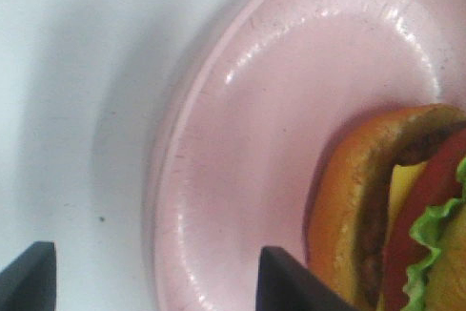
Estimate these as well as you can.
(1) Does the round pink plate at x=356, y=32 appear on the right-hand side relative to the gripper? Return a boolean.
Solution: true
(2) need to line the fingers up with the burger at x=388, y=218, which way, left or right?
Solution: right
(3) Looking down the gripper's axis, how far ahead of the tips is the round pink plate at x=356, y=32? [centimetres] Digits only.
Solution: 10.0
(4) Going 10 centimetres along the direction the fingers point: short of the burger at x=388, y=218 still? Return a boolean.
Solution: false
